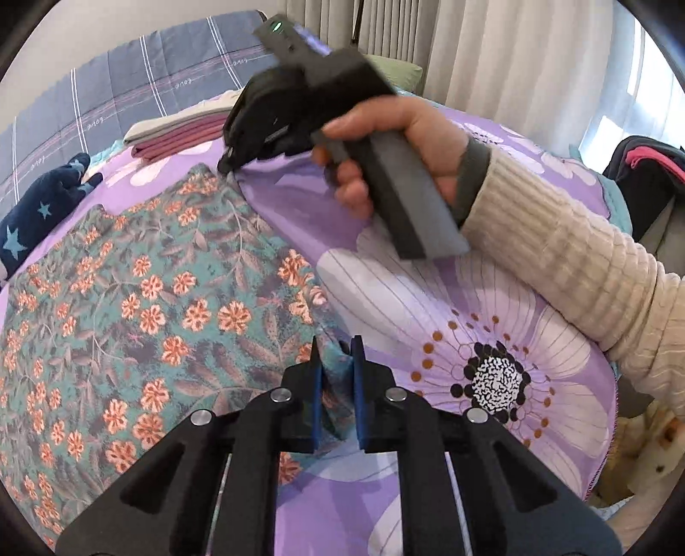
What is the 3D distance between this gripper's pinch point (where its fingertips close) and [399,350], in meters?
0.035

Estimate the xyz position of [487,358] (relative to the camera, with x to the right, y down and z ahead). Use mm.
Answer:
(88, 48, 135)

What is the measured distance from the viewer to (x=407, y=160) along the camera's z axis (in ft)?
0.452

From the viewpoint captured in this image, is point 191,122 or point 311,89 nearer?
point 311,89

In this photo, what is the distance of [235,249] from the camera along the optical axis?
0.168 meters

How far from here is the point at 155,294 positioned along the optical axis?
0.485ft

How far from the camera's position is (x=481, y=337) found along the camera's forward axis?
0.469 feet

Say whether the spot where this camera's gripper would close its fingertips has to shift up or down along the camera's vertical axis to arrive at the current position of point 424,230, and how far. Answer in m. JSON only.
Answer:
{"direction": "up", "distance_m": 0.061}

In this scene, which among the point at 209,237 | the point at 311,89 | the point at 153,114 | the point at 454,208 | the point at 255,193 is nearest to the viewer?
the point at 311,89

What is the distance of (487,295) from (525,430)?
99 mm

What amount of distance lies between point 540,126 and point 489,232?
97.6cm

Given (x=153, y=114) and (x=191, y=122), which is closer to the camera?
(x=191, y=122)

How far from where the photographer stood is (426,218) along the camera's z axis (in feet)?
0.456

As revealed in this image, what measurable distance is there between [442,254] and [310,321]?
82 millimetres

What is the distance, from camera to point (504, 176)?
0.129 metres

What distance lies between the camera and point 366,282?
16.2 centimetres

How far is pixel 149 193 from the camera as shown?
21.9 centimetres

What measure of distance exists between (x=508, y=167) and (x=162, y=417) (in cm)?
24.6

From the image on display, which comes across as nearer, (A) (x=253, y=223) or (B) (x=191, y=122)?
(A) (x=253, y=223)

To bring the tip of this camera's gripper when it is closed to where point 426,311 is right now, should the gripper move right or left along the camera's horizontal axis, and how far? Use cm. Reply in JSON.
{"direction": "right", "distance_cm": 5.2}

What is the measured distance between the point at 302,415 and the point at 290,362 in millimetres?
60

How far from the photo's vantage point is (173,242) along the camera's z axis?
0.567ft

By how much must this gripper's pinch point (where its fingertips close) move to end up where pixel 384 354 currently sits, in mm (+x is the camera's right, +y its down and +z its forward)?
(25, 7, 9)

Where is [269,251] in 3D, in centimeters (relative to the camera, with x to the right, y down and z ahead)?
(-4.6, -1.7, 16.7)

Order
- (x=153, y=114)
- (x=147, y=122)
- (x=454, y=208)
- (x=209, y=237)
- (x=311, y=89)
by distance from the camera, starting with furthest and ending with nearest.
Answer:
(x=153, y=114) > (x=147, y=122) > (x=209, y=237) > (x=454, y=208) > (x=311, y=89)

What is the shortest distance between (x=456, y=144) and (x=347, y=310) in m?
0.118

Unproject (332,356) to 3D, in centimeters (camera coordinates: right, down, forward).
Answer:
(-0.3, 3.2, 10.7)
